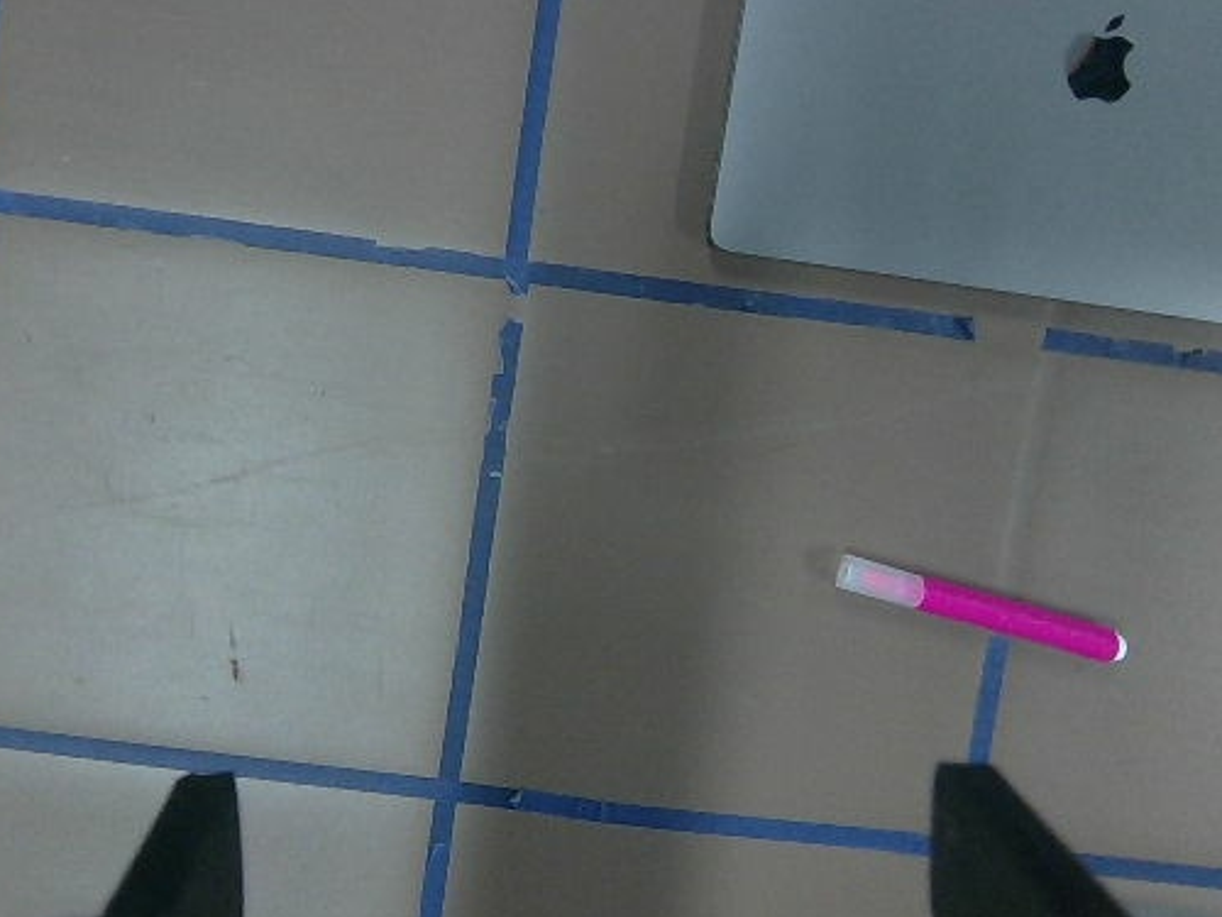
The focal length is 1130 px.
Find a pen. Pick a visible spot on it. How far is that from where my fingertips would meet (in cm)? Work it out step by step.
Where the fingertips would meet: pixel (578, 792), depth ~ 16.0 cm
Pen: pixel (978, 610), depth ~ 50.3 cm
Ahead = object depth - fingertip depth = 50.3 - 16.0 = 34.3 cm
Right of the fingertips ~ 20.4 cm
Down from the fingertips ~ 4.2 cm
Straight-line distance = sqrt(ahead**2 + right**2 + down**2) = sqrt(34.3**2 + 20.4**2 + 4.2**2) = 40.1 cm
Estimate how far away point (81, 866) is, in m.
0.518
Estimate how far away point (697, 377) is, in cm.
50.3
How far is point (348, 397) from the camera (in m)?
0.501
